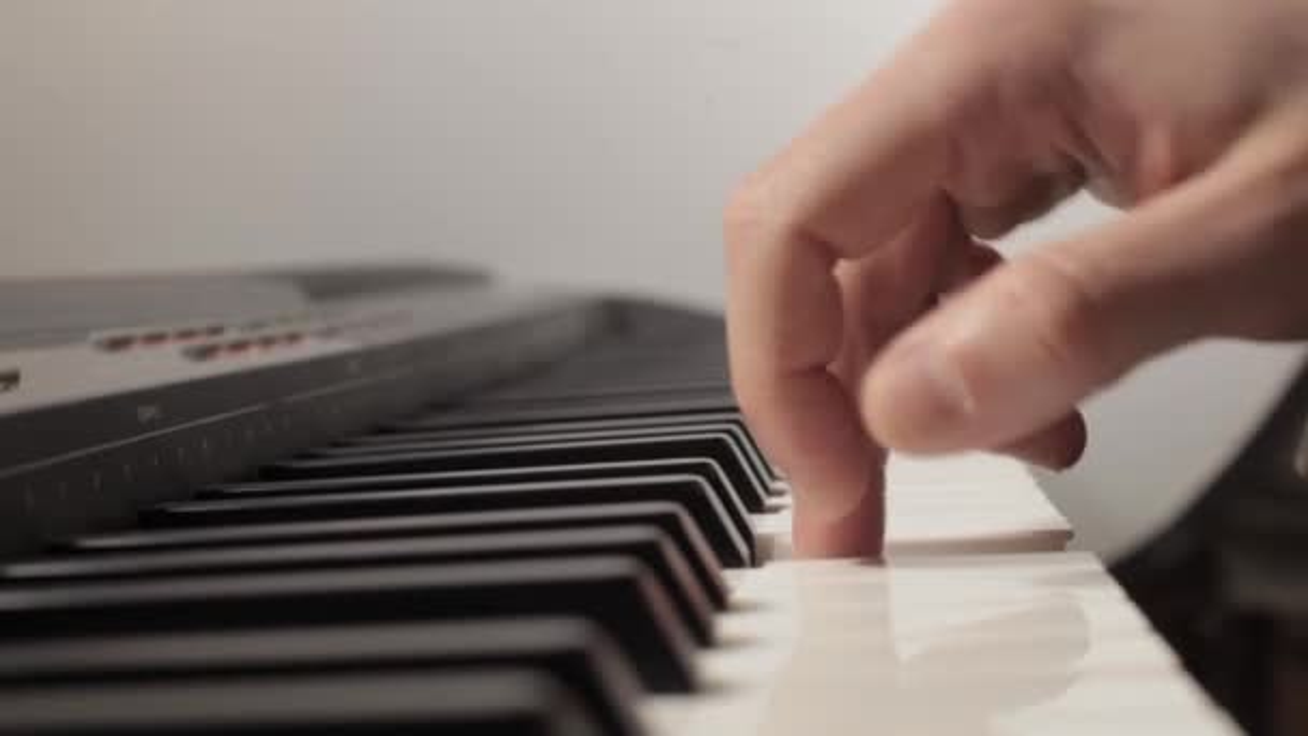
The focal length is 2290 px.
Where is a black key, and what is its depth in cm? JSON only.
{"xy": [431, 528], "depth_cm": 29.4}
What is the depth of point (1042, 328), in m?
0.24
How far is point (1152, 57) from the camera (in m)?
0.30
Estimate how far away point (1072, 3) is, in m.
0.30
